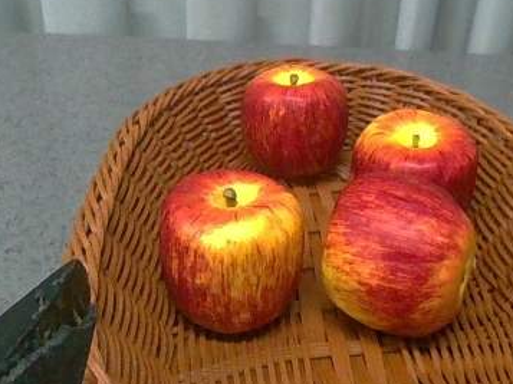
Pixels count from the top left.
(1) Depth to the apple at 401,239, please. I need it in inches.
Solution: About 9.3 in.
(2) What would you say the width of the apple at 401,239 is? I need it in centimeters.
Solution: About 6.4 cm.
